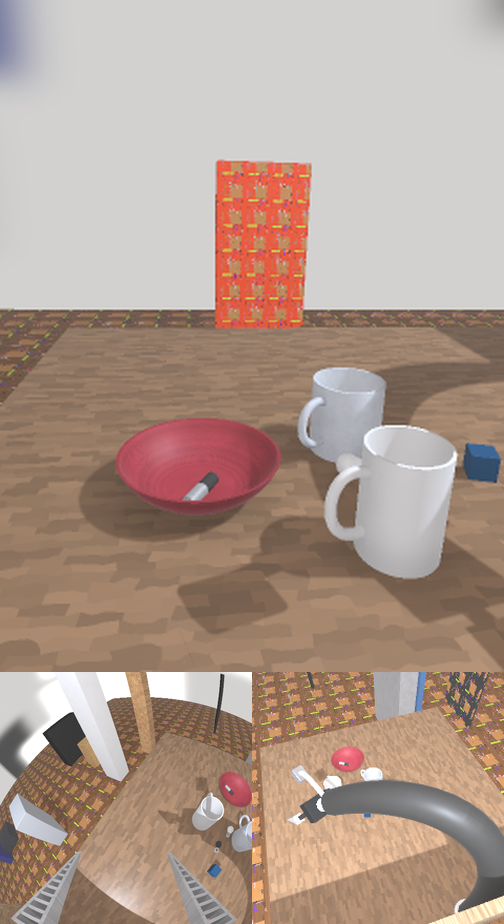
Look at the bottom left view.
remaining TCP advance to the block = 7.5 centimeters
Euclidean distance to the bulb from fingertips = 38.9 centimeters
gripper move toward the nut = 29.9 centimeters to the right / 14.2 centimeters down / 13.0 centimeters forward
